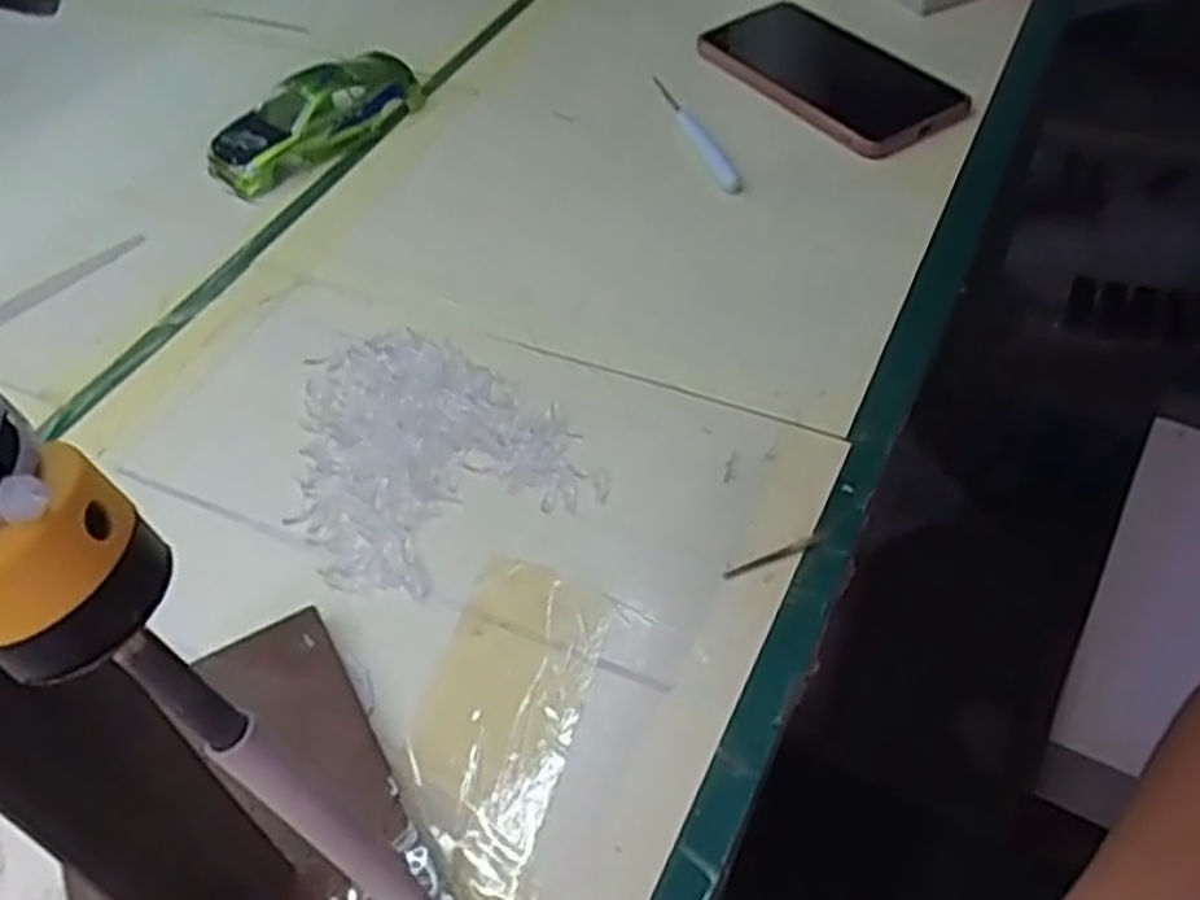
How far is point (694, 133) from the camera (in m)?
0.578
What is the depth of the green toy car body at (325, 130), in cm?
59.4
